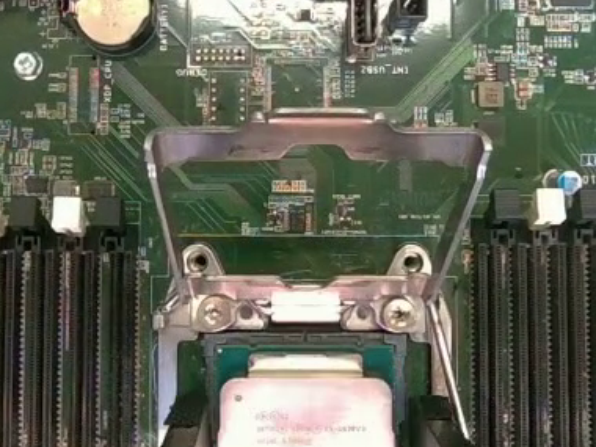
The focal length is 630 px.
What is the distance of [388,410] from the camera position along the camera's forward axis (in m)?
0.16

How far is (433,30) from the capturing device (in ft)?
0.54

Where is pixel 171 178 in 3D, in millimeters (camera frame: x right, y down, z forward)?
(-33, -12, 163)

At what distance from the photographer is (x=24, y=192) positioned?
161 mm

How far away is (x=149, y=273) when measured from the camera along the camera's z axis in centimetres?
16.2

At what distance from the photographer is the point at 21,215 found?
0.14 meters

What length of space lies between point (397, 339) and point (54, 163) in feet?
0.33

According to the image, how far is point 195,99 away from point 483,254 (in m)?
0.09

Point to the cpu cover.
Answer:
[247, 143]

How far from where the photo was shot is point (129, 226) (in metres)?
0.16

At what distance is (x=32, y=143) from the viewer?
161mm

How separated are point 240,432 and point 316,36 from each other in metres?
0.10

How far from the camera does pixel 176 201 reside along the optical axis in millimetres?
163

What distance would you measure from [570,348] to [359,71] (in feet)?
0.29

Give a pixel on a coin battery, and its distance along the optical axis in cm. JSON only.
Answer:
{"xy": [115, 8], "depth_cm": 15.5}

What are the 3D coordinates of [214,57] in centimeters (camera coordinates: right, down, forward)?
(-2.2, -4.4, 16.3)
